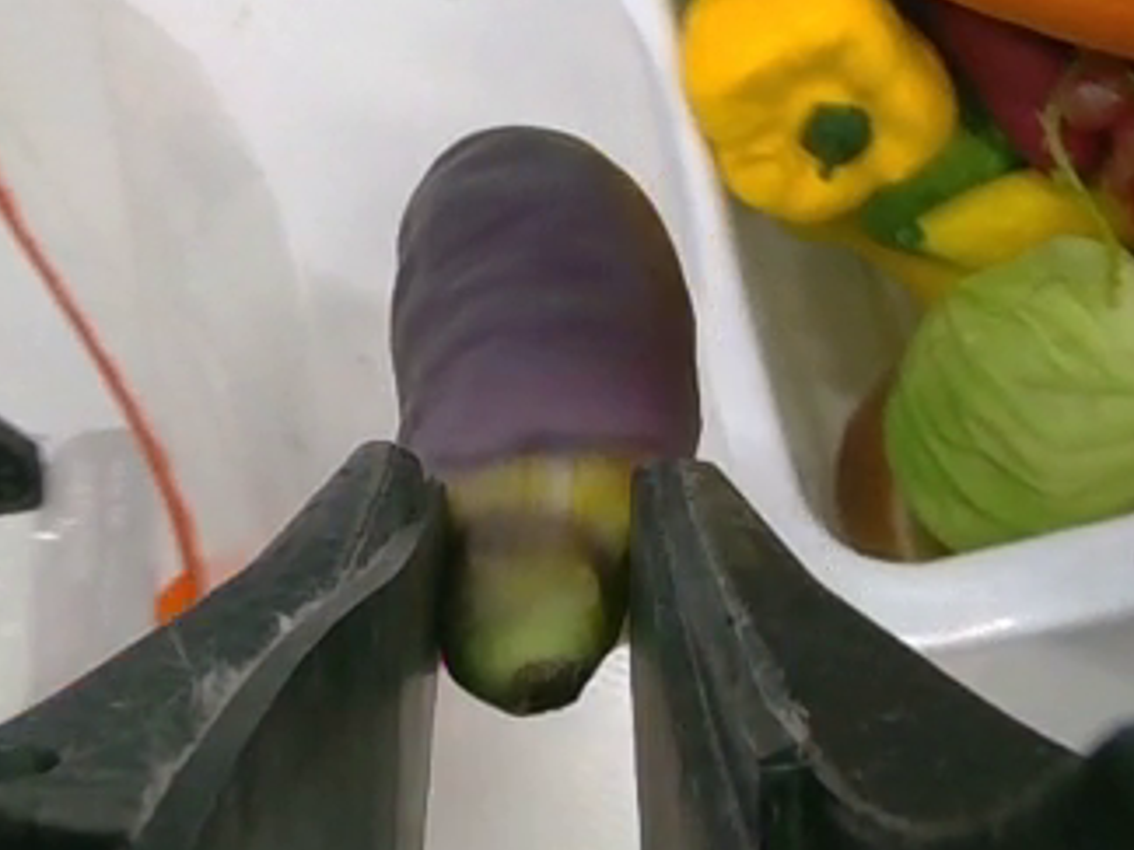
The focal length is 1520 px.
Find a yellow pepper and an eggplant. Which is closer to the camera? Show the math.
Yellow pepper: pixel (817, 78), depth ~ 42.2 cm
Eggplant: pixel (477, 358), depth ~ 15.7 cm
Comparison: 15.7 < 42.2
Closer to the camera: eggplant
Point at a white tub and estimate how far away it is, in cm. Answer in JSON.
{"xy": [1051, 585], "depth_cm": 36.2}
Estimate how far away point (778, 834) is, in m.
0.063
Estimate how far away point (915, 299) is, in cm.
54.2
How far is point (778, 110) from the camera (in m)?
0.428
